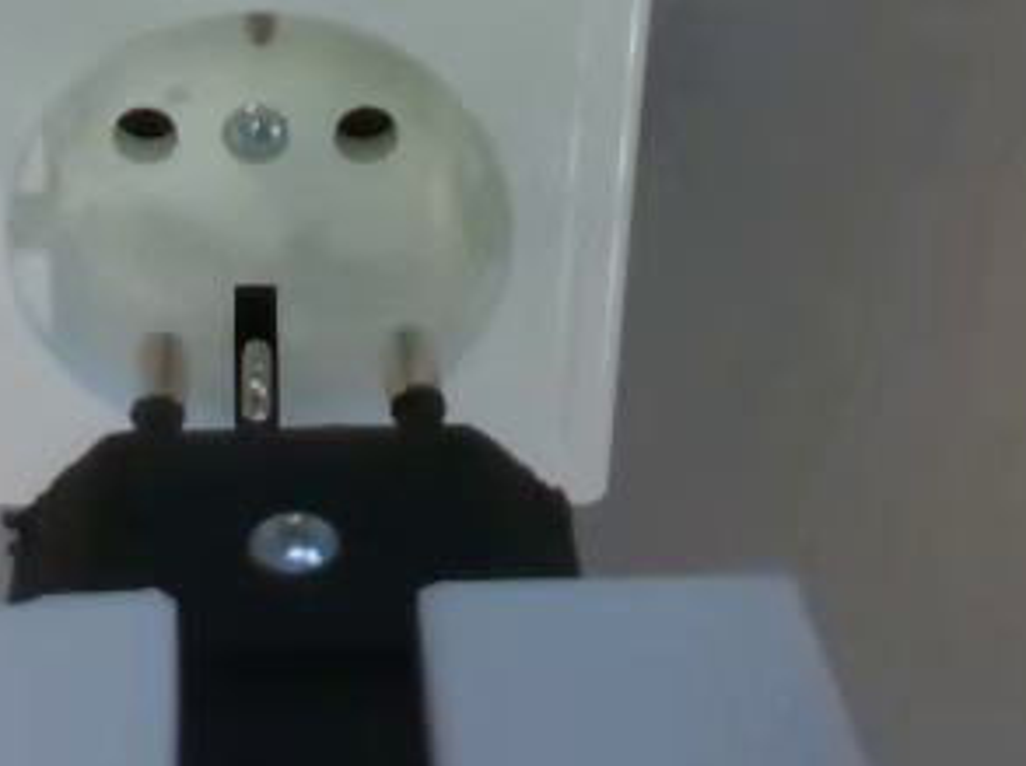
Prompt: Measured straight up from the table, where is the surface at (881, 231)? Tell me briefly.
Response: It's 0.0 centimeters up.

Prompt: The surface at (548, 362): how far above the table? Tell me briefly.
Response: Its height is 5.0 centimeters.

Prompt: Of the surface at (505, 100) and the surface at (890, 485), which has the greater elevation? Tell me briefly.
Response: It's the surface at (505, 100).

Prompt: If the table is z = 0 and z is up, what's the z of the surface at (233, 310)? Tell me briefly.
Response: Its height is 3.5 centimeters.

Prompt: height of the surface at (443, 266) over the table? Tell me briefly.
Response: Its height is 4.1 centimeters.

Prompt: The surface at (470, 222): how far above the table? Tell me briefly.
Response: Its height is 4.3 centimeters.

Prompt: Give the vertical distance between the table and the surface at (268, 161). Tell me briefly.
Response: Its height is 3.3 centimeters.

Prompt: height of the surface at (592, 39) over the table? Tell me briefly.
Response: It's 5.0 centimeters up.

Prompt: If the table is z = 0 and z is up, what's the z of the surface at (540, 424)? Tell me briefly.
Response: It's 5.1 centimeters up.

